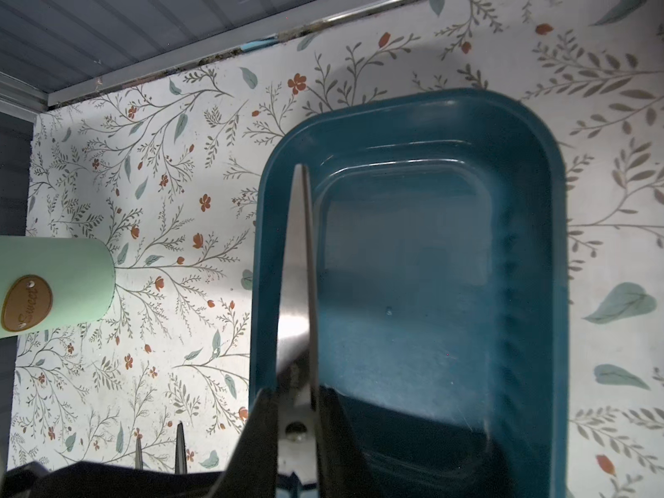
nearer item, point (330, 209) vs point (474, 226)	point (474, 226)
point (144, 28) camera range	298 mm
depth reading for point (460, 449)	204 mm
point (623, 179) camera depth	186 mm
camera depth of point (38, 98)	407 mm
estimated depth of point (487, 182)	200 mm
